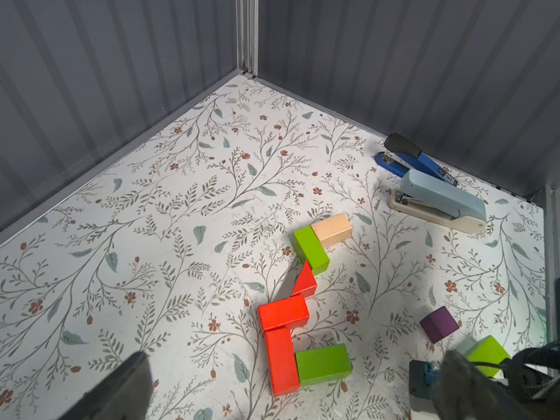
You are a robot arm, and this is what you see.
1. To pick up the blue stapler located at [423, 197], how wide is it across? Give it in cm.
6.5
2. Estimate the distance between the camera and the green block located at [324, 364]. Give it in cm.
33.1
3. Give the 3D distance separating the green brick located at [485, 350] and the green block located at [324, 364]. Give it in cm.
20.0
4. ok so the blue stapler located at [423, 197] or the green block located at [324, 364], which is the big one
blue stapler
